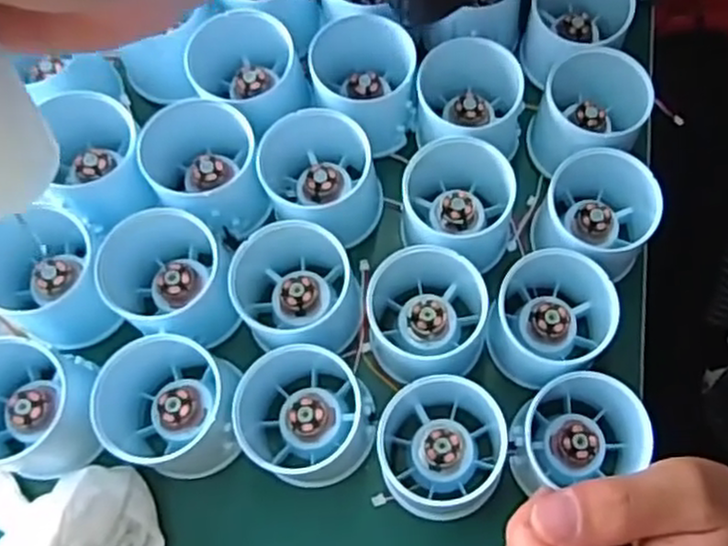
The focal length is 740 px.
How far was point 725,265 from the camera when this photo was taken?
55.2 cm

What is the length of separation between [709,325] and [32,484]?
464 mm

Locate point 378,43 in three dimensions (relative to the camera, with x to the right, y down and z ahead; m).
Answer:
(0.010, -0.119, 0.378)

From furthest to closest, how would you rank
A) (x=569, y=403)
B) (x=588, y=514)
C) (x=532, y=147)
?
(x=532, y=147) → (x=569, y=403) → (x=588, y=514)

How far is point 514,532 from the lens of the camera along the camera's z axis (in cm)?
26.3

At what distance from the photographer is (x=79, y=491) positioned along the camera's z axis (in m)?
0.317

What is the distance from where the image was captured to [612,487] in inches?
10.01

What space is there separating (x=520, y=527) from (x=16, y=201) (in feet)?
0.708

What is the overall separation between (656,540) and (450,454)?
8.8cm

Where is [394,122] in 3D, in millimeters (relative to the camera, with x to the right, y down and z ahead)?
(18, -78, 377)

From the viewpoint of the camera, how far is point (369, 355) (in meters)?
0.355

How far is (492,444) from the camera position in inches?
13.24

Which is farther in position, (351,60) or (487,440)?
(351,60)

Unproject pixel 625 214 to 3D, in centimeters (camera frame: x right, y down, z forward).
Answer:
(13.2, -3.0, 35.3)

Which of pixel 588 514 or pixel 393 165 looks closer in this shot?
pixel 588 514

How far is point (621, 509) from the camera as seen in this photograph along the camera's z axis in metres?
0.249

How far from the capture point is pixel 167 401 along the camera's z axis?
0.325 meters

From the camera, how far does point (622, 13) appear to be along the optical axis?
0.385 meters

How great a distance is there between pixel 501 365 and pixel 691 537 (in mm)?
120

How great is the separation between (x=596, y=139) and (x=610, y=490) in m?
0.161

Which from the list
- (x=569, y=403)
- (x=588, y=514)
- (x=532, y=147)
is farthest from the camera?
(x=532, y=147)

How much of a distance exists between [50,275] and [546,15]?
28.2cm

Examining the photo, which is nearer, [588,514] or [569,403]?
[588,514]
